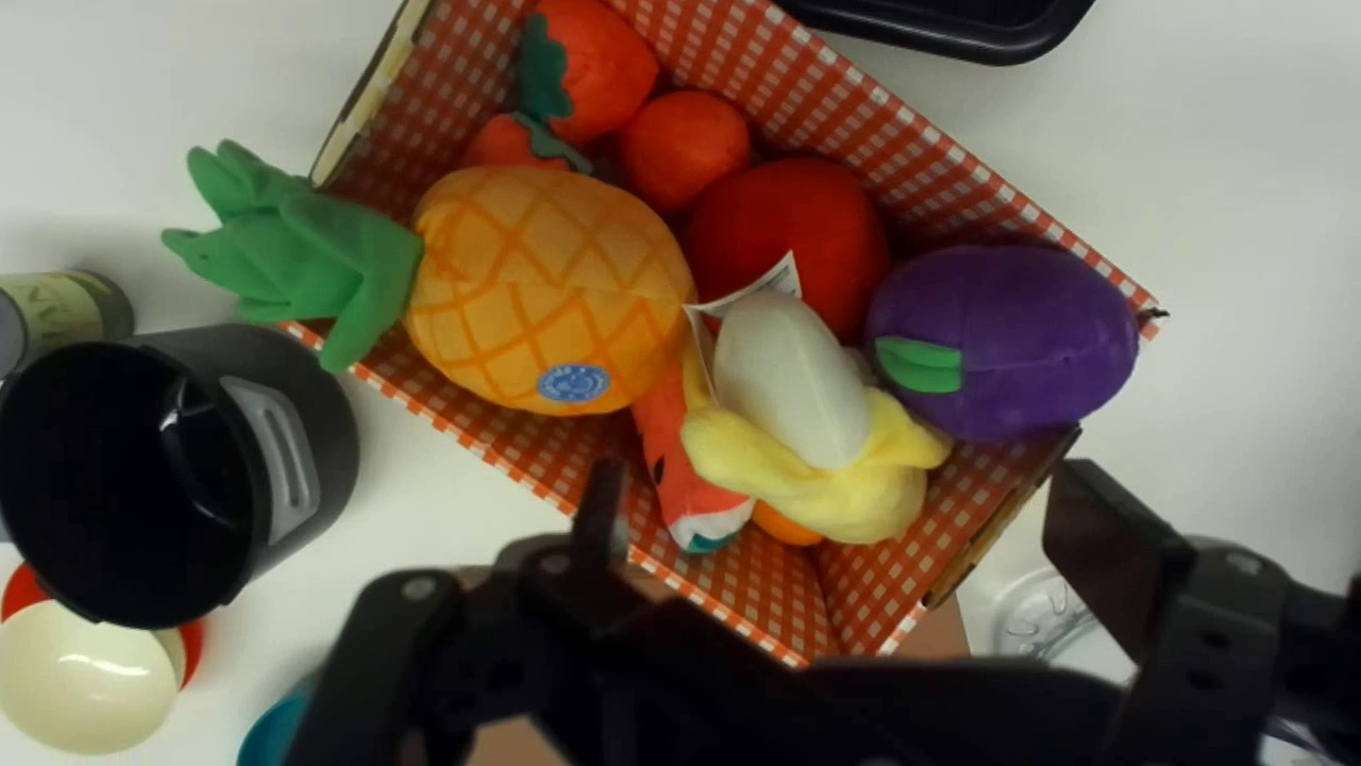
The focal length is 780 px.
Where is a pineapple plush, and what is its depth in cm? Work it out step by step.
Location: (553, 287)
Opposite edges: (221, 222), (686, 320)
Span in the image = sqrt((686 - 221)^2 + (320 - 222)^2) = 475 px
Actual span: about 14.3 cm
Depth = focal length * actual span / span in the image = 780 * 14.3 / 475 = 23.5 cm
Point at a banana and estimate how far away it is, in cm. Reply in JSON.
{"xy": [792, 384], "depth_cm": 23.7}
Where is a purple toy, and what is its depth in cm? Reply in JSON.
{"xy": [1000, 335], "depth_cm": 24.4}
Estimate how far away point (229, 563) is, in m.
0.340
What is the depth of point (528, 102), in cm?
30.2
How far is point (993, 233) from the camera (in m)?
0.279
